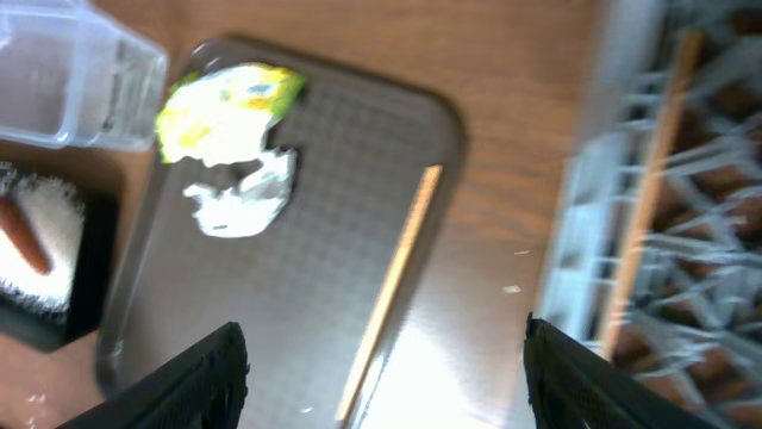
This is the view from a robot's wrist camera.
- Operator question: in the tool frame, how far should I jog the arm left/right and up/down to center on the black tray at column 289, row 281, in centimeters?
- left 8.5 centimeters; down 14.1 centimeters
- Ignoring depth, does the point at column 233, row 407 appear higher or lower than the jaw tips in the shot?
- lower
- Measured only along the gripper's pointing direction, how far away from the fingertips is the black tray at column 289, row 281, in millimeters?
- about 235 millimeters
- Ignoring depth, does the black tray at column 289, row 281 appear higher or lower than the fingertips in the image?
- higher
